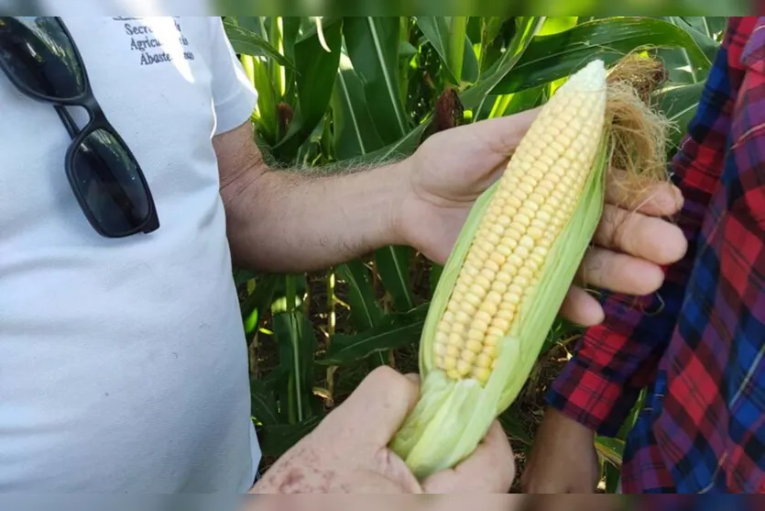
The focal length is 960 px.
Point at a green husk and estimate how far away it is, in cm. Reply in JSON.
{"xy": [519, 351], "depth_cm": 55.1}
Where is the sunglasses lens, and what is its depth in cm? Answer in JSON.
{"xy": [110, 183], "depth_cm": 56.2}
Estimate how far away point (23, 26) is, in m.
0.534
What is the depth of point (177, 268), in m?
0.595
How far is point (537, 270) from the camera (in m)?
0.562
